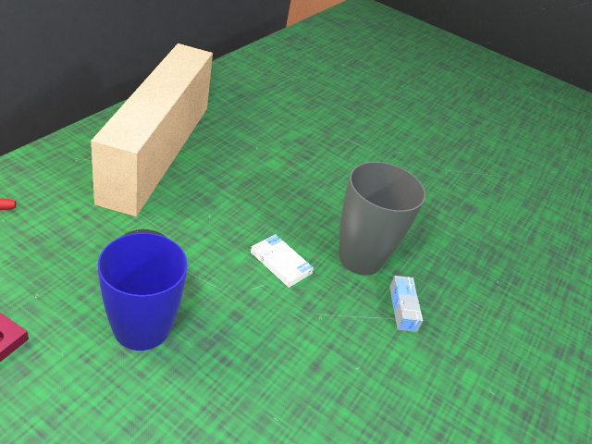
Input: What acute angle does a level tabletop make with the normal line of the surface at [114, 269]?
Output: 5 degrees
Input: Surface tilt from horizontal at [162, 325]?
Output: 82 degrees
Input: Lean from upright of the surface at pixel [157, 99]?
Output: 90 degrees
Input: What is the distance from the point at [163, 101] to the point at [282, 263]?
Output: 23 centimetres
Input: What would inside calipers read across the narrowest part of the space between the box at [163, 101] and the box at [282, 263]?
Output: 13 centimetres
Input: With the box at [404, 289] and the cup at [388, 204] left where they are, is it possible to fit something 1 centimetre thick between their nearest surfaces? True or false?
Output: true
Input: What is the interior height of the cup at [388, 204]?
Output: 10 centimetres
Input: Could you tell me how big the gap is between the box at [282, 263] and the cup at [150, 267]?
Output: 12 centimetres
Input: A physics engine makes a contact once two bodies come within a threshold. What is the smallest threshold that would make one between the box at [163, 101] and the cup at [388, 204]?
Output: 21 centimetres
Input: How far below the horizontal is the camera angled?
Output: 41 degrees
